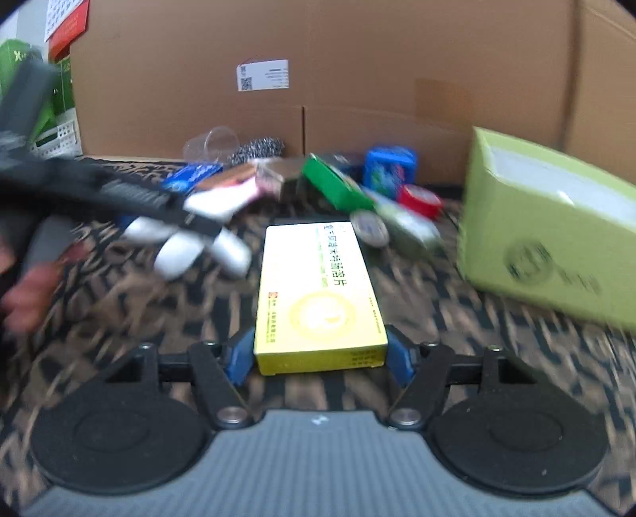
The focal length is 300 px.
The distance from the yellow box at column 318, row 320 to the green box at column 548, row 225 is 157 millimetres.
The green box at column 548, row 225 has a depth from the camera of 146 millimetres.
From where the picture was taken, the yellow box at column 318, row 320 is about 132 millimetres away.
